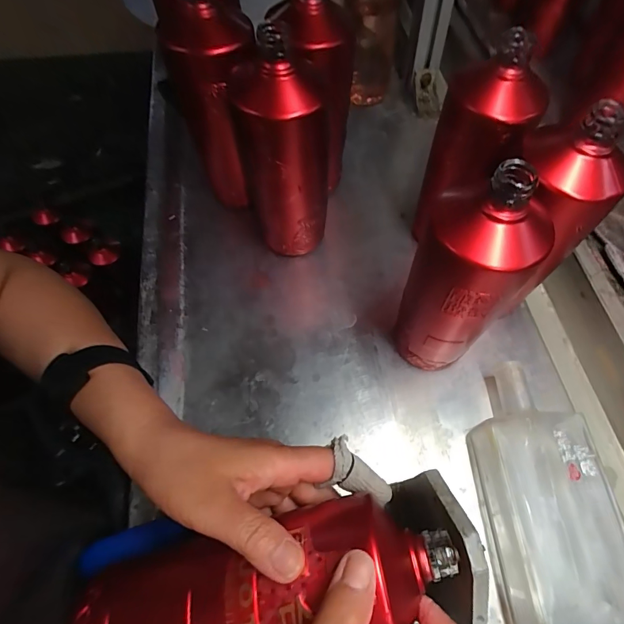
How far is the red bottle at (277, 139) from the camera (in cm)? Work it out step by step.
Opposite edges: (259, 25), (311, 251)
True size ≈ 22.6 cm
Size in the image = √((311 − 259)² + (251 − 25)²) = 232 px
Focal length ≈ 390 px
Distance = focal length × true size ÷ size in the image = 390 × 22.6 ÷ 232 = 38.0 cm
